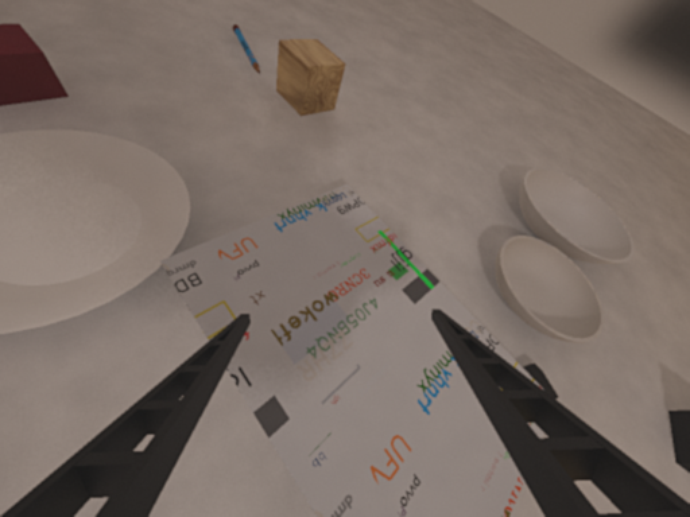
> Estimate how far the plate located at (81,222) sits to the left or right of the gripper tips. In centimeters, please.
Left 16.9 cm
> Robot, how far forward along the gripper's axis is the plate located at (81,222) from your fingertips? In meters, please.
~0.066 m
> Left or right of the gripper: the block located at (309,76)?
Left
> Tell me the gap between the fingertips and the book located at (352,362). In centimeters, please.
~4.1 cm
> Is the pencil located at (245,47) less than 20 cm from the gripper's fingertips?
No
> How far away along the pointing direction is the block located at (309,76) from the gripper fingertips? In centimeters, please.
~21.3 cm
